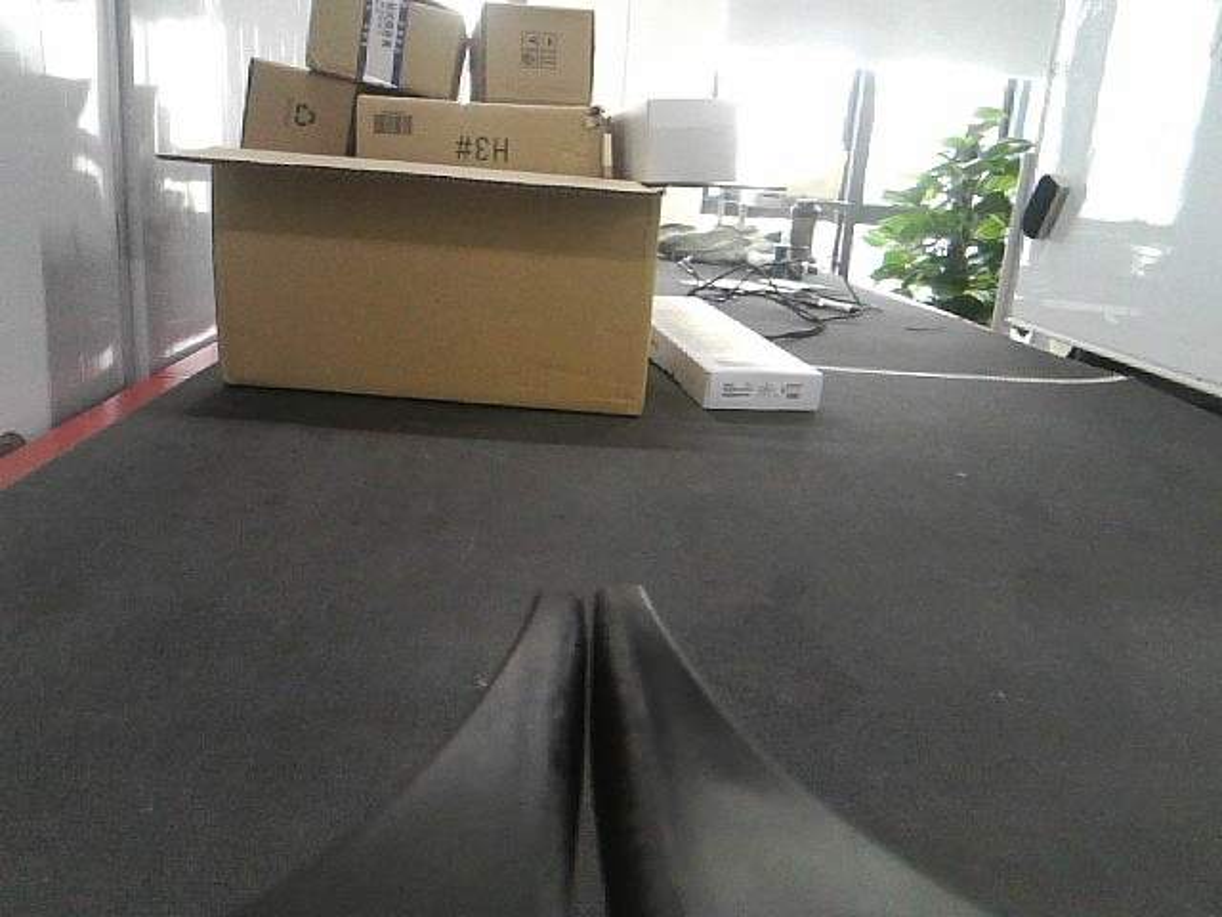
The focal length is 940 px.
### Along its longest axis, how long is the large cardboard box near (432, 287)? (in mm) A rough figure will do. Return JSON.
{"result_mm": 443}

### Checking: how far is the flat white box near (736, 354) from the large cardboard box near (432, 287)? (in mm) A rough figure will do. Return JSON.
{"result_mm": 388}

